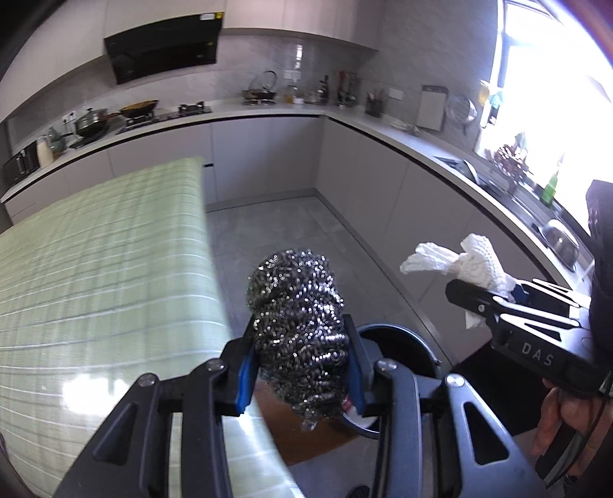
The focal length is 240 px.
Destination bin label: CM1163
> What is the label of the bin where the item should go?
The item should go in the bin labelled CM1163.
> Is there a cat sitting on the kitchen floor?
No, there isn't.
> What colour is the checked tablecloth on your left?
The tablecloth is pale green.
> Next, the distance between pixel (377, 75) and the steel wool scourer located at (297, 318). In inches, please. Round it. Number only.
92
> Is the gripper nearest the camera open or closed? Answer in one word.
Open
